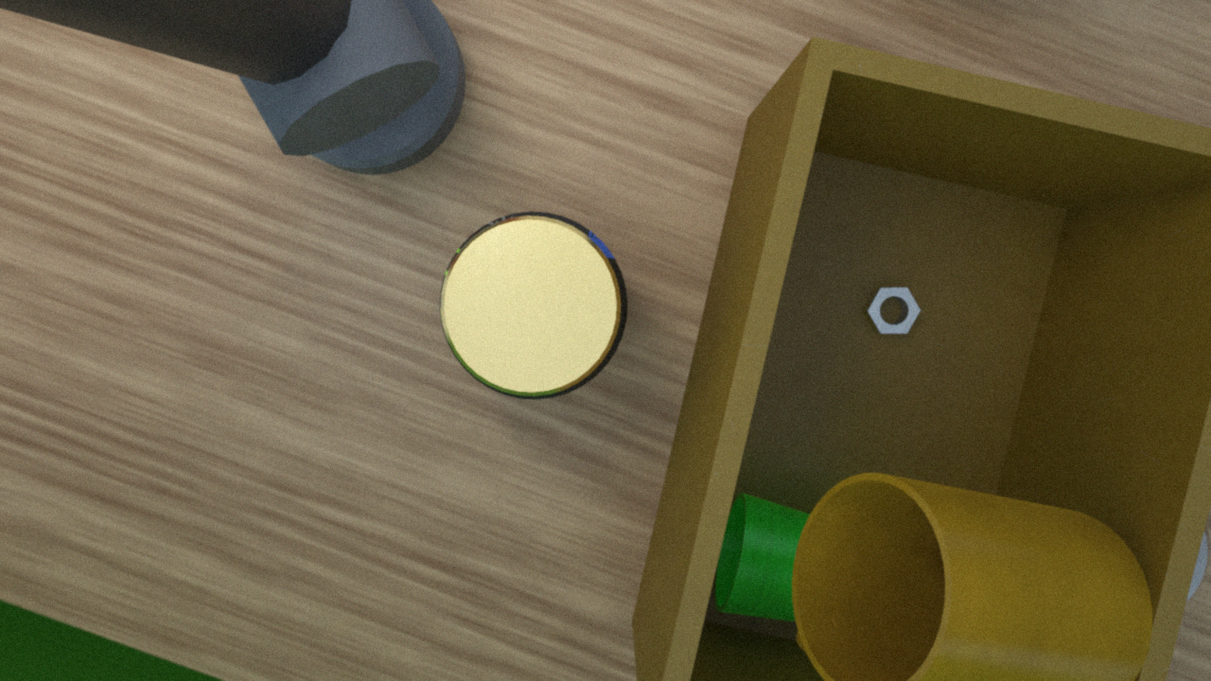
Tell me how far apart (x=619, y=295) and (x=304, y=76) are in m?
0.162

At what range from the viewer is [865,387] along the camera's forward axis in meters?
0.551

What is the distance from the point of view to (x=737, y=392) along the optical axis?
384 mm

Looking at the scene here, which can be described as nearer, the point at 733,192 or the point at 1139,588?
the point at 1139,588

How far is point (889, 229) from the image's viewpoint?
1.796ft

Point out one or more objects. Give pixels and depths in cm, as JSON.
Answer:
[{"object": "jar", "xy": [534, 305], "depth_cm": 42.8}, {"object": "nut", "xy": [904, 317], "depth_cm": 53.9}]

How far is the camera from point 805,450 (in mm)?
553

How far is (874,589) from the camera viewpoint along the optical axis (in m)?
0.432

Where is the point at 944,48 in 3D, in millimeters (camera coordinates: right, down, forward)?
(194, -167, 546)

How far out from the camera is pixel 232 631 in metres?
0.560

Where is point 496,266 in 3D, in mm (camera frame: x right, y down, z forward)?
(-49, -33, 428)

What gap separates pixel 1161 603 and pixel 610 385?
11.39 inches

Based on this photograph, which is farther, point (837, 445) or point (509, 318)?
point (837, 445)

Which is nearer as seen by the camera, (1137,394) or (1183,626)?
(1137,394)

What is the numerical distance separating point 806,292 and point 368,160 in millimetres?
255

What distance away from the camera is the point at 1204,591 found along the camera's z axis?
1.838 feet

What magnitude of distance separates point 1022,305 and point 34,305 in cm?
56.9

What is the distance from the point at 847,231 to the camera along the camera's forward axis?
0.548 metres
